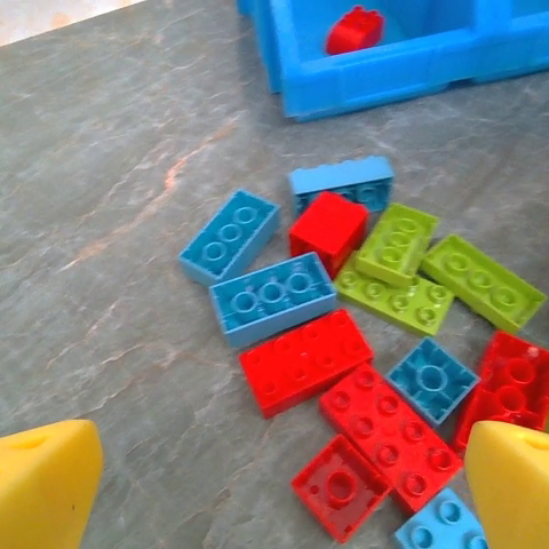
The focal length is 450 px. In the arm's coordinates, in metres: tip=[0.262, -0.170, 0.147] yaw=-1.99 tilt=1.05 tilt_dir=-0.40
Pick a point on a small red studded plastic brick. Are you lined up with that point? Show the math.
Small red studded plastic brick: at (363, 406)
Where the gripper would land if lowered vertically: (296, 518)
Offset right in the image ~ 0.033 m
Offset up in the image ~ 0.046 m
Image right, in the arm's axes = (cos(yaw), sin(yaw)) = (cos(-1.99), sin(-1.99)) = (-0.407, -0.913)
Image up, in the arm's axes = (-sin(yaw), cos(yaw)) = (0.913, -0.407)
Move = offset right * image right + offset up * image up = 0.033 * (-0.407, -0.913) + 0.046 * (0.913, -0.407) = (0.029, -0.049) m
Goal = tip + move = (0.262, -0.170) + (0.029, -0.049) = (0.291, -0.219) m
Length of the move = sqrt(0.029**2 + (-0.049)**2) = 0.057 m
Lined up (within 0.02 m)? 0.057 >= 0.02, so no
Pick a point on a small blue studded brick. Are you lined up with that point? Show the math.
Small blue studded brick: at (232, 239)
Where the gripper would land if lowered vertically: (296, 518)
Offset right in the image ~ -0.034 m
Offset up in the image ~ 0.145 m
Image right, in the arm's axes = (cos(yaw), sin(yaw)) = (cos(-1.99), sin(-1.99)) = (-0.407, -0.913)
Image up, in the arm's axes = (-sin(yaw), cos(yaw)) = (0.913, -0.407)
Move = offset right * image right + offset up * image up = -0.034 * (-0.407, -0.913) + 0.145 * (0.913, -0.407) = (0.146, -0.028) m
Goal = tip + move = (0.262, -0.170) + (0.146, -0.028) = (0.408, -0.198) m
Length of the move = sqrt(0.146**2 + (-0.028)**2) = 0.149 m
Lined up (within 0.02 m)? 0.149 >= 0.02, so no
